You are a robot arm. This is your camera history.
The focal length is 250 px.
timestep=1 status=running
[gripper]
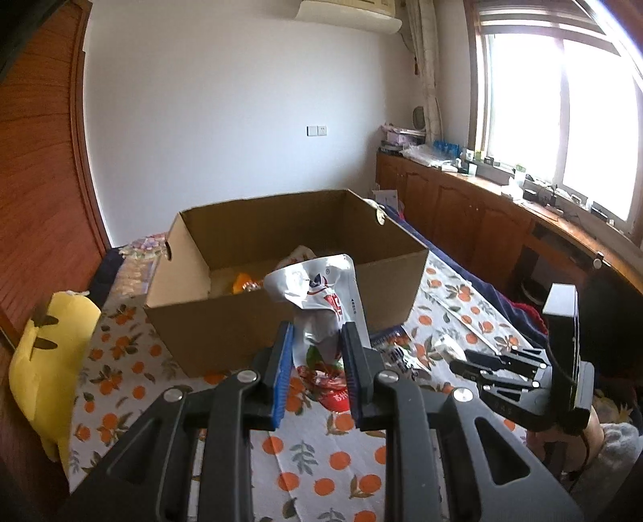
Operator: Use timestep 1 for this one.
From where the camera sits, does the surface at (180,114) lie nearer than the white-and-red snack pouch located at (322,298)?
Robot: No.
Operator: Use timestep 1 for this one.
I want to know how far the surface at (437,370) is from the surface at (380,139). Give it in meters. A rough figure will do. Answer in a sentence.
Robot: That's roughly 2.2 meters.
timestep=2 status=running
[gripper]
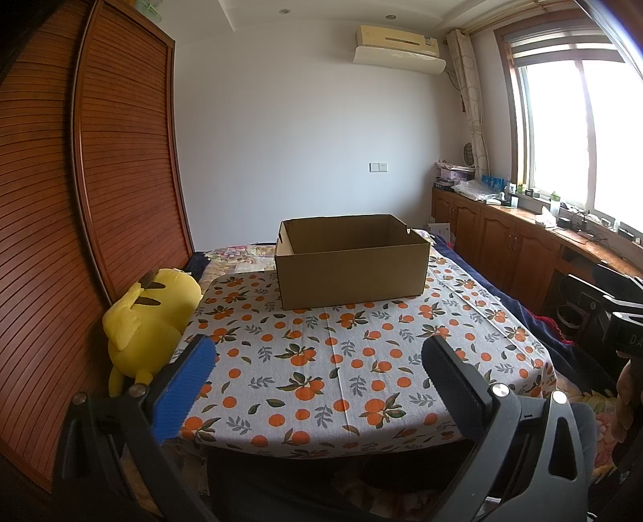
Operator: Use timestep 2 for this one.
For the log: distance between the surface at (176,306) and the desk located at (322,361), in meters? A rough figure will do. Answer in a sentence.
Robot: I get 0.5 meters.
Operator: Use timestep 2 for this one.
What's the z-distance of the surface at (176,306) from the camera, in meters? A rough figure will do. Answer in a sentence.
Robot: It's 0.6 meters away.
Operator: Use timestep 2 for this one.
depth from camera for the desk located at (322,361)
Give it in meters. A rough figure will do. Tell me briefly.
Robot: 0.4 meters from the camera.
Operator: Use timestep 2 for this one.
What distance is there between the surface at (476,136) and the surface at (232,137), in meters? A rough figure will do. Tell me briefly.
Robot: 2.2 meters or so.
